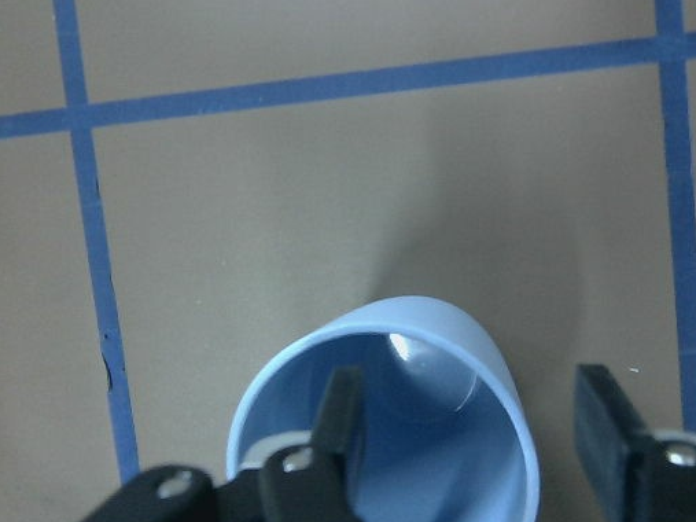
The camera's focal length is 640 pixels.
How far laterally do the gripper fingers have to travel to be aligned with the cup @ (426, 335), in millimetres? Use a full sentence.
The lateral offset of the cup @ (426, 335) from the gripper fingertips is 11 millimetres left.
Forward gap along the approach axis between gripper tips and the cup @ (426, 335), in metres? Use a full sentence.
Moving straight along its axis, the tool tip reaches the level of the cup @ (426, 335) after 0.018 metres.
